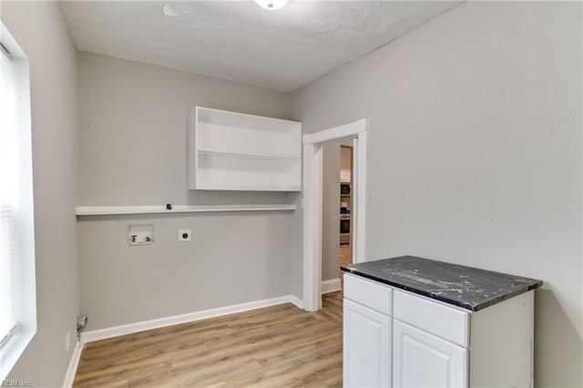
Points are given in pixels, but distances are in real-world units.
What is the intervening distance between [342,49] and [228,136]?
4.80 feet

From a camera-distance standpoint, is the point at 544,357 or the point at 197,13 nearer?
the point at 544,357

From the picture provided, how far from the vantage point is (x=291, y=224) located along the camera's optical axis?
378cm

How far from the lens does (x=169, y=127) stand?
3.11 m

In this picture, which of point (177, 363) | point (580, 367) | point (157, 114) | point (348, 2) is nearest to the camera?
point (580, 367)

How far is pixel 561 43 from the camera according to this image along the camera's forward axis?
5.20 ft

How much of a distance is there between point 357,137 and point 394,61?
70 cm

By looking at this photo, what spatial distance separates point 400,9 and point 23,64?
85.2 inches

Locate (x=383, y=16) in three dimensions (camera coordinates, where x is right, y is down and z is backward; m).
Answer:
(0.65, -1.24, -2.15)

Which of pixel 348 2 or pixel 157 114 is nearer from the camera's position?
pixel 348 2

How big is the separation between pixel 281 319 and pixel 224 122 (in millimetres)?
2204

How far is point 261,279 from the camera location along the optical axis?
3.62m

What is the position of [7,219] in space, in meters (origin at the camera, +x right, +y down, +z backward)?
(-1.25, 0.11, -1.35)

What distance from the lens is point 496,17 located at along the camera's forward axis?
1838mm

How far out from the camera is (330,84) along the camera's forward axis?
3.17 meters

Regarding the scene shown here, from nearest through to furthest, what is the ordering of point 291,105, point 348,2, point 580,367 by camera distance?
point 580,367 → point 348,2 → point 291,105

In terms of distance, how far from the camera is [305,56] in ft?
9.18

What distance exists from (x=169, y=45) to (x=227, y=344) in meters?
2.64

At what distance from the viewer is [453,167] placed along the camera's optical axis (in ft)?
6.80

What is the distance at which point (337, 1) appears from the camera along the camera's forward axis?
1982 millimetres

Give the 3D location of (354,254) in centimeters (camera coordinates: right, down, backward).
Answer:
(62, 59, -301)

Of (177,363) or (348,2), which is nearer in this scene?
(348,2)

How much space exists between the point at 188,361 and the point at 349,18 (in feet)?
9.42
